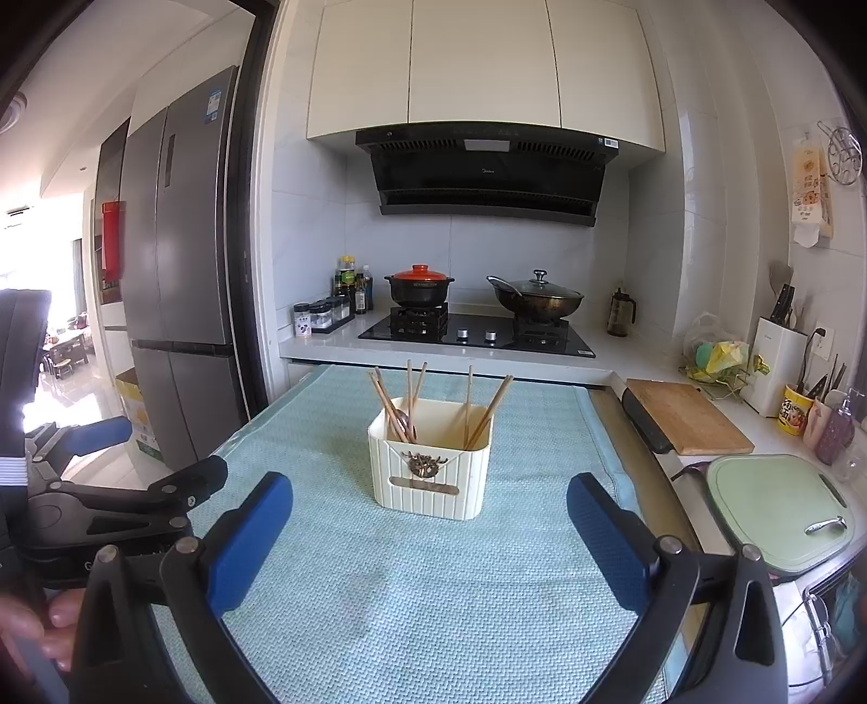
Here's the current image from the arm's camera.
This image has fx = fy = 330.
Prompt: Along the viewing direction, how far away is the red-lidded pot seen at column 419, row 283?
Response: 43.2 in

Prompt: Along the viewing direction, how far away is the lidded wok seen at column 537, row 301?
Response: 38.7 in

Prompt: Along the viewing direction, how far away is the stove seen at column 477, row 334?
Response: 43.5 in

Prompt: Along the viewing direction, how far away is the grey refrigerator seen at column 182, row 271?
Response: 36.7 in

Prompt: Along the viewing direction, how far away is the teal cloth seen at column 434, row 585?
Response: 13.4 in

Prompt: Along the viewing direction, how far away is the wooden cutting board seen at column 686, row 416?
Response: 21.2 in

